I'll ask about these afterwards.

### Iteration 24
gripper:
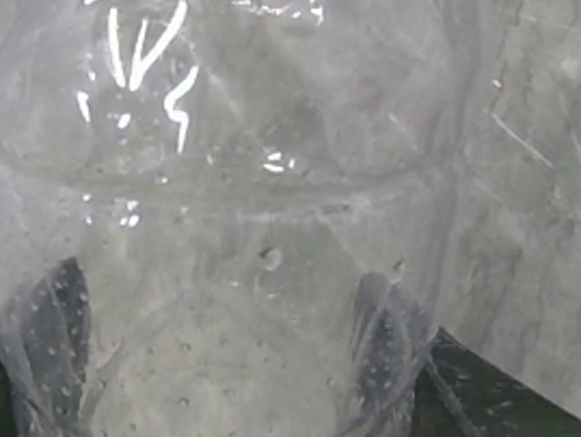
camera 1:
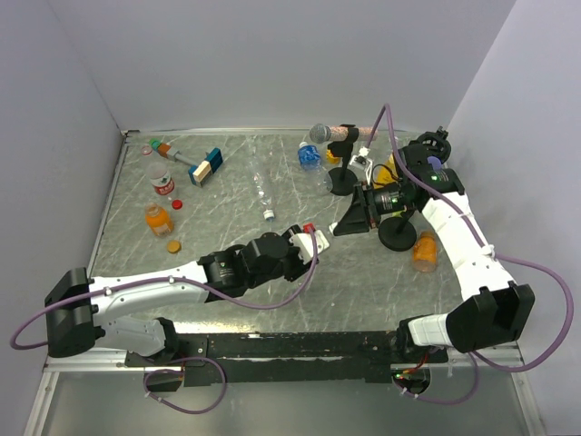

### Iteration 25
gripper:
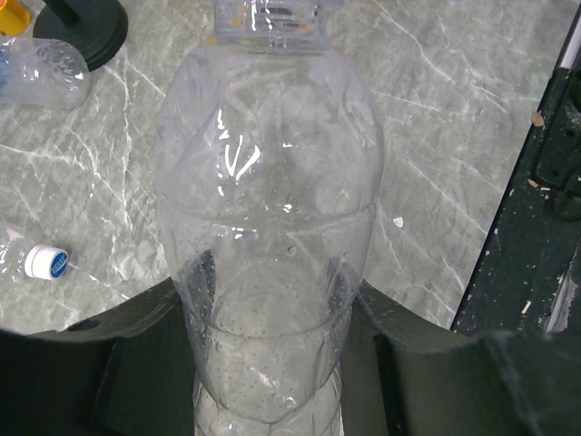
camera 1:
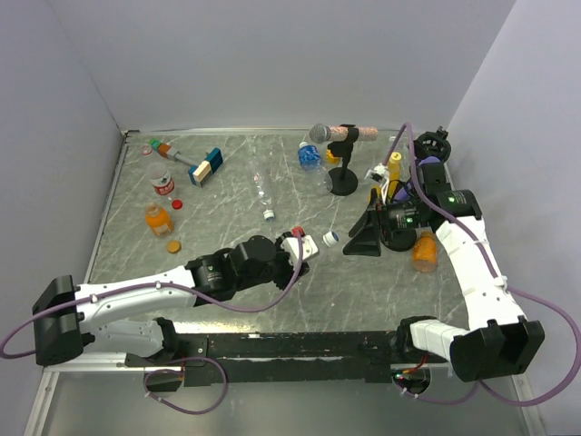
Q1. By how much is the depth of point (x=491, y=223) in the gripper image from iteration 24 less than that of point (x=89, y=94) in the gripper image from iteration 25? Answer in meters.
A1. 0.072 m

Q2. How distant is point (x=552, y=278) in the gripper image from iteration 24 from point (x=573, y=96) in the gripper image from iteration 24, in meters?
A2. 0.070 m

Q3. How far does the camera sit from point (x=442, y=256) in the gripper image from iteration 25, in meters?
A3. 0.305 m

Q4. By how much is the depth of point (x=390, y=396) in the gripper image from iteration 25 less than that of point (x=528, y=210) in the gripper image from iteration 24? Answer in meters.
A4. 0.258 m

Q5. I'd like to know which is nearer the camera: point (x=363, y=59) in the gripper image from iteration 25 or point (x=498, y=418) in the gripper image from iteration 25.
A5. Point (x=498, y=418) in the gripper image from iteration 25

